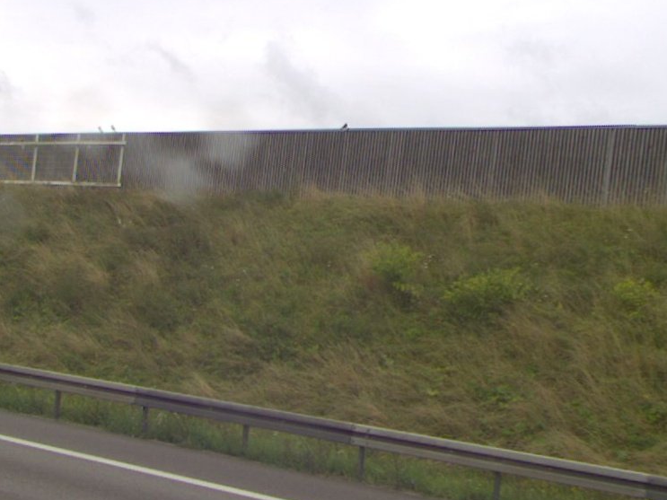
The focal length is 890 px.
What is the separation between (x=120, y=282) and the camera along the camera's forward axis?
23651mm

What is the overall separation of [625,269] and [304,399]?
305 inches

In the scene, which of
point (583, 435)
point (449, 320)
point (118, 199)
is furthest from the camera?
point (118, 199)

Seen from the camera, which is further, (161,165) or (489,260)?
(161,165)

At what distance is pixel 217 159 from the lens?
1166 inches

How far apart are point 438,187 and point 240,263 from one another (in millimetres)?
6456

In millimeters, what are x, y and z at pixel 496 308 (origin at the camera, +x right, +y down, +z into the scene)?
(3459, 1239, 19655)

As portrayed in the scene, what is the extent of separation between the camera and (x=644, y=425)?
15.5 meters

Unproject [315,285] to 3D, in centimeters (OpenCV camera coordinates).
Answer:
(-47, 82, 2170)

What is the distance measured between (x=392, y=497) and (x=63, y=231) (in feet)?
60.7

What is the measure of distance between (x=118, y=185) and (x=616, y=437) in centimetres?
2015

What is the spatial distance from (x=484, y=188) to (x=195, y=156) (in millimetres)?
9890

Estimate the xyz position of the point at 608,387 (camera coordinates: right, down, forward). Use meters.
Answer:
(4.89, 2.41, 16.60)

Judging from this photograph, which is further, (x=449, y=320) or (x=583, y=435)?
(x=449, y=320)

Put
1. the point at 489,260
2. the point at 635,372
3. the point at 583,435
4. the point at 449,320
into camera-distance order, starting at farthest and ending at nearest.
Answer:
1. the point at 489,260
2. the point at 449,320
3. the point at 635,372
4. the point at 583,435

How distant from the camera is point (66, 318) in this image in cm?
2251

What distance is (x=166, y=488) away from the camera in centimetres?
920

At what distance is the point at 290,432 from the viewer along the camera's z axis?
13494 millimetres

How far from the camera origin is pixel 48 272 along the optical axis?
2469 centimetres

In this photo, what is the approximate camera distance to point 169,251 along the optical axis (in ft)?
80.5

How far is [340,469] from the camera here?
13.6 metres

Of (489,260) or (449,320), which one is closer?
(449,320)

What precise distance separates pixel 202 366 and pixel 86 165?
14.9 m
